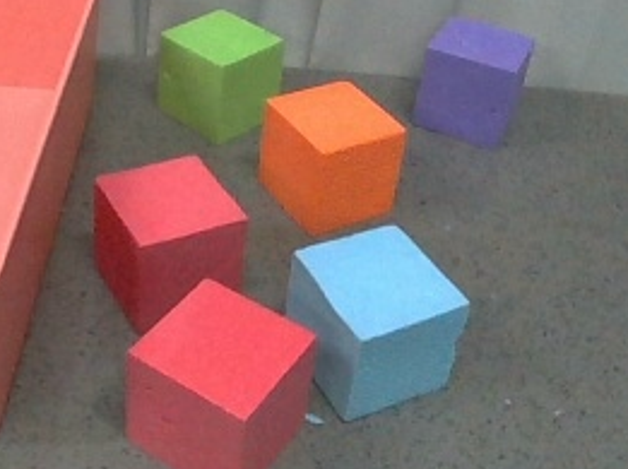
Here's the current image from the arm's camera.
The purple cube seen at (475, 61) measures 65 mm across.
